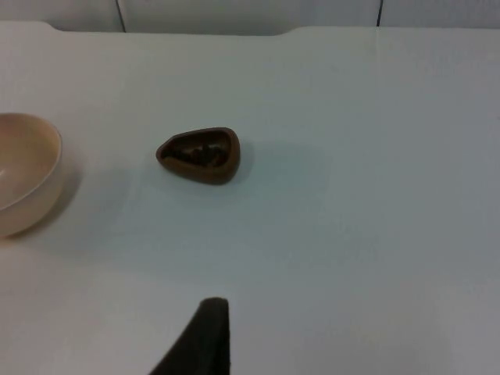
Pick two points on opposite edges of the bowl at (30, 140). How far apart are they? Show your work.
Actual span: about 12.0 cm
Edge pixels: (31, 116), (31, 226)
Span in the image = 226 - 116 = 110 px
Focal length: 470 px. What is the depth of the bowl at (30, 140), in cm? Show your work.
Distance = focal length * actual span / span in the image = 470 * 12.0 / 110 = 51.3 cm
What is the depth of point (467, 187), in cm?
50.9
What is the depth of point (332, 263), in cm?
45.6
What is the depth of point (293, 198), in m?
0.512
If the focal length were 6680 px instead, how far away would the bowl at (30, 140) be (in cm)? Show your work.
Distance = focal length * actual span / span in the image = 6680 * 12.0 / 110 = 728.7 cm
